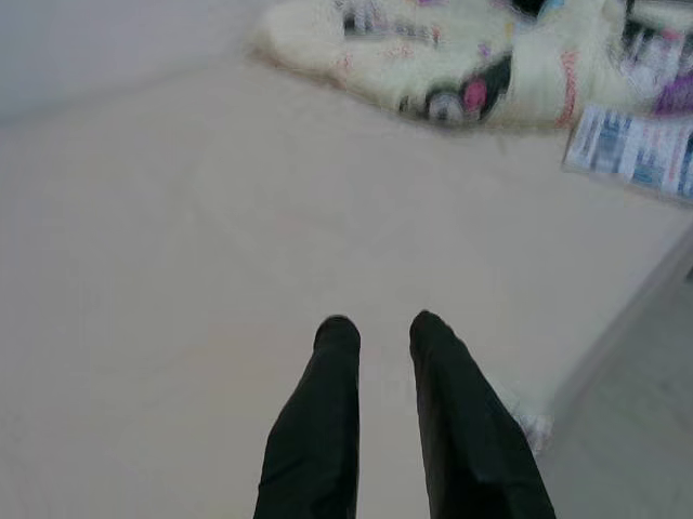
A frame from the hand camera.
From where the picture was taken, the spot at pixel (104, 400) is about 38cm away.
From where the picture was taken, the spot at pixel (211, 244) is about 52cm away.
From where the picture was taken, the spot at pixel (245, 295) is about 47cm away.
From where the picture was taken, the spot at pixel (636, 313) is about 51cm away.
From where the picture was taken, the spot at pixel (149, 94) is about 80cm away.
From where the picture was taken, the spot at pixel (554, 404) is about 40cm away.
